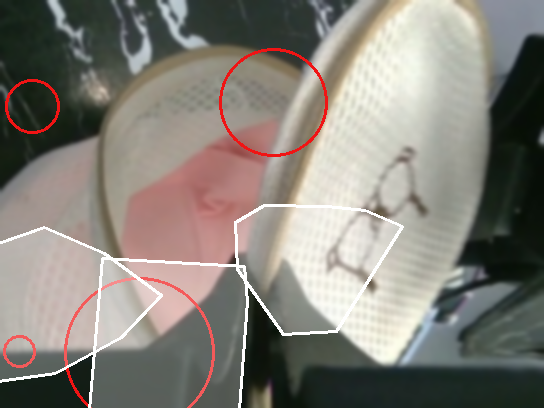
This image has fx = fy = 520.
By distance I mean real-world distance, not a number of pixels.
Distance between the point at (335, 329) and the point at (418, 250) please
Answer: 13.5 cm.
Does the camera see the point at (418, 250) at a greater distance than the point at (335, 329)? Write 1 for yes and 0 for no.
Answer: 1
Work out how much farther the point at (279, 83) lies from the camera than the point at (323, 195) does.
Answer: 7.9 cm.
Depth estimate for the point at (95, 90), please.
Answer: 29.3 cm.
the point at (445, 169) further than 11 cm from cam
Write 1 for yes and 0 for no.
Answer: 1
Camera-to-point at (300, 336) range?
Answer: 8.6 cm.
